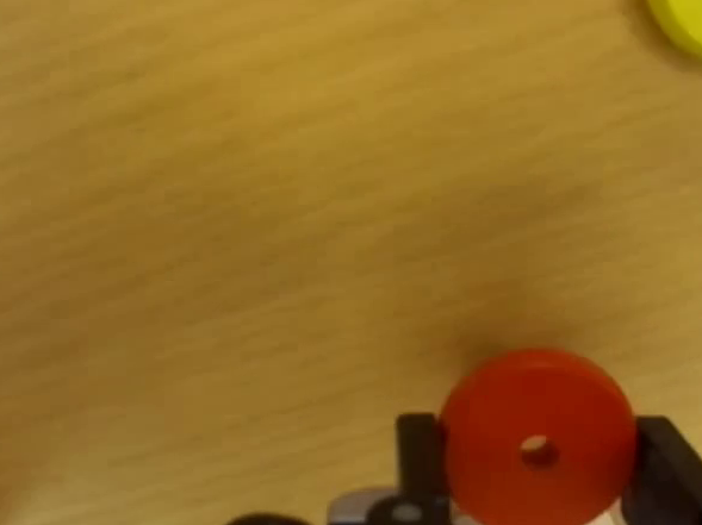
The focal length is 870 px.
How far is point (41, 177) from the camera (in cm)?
16.9
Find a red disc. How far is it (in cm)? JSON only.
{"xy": [535, 411], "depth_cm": 15.1}
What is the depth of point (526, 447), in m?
0.16
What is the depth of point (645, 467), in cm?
15.8
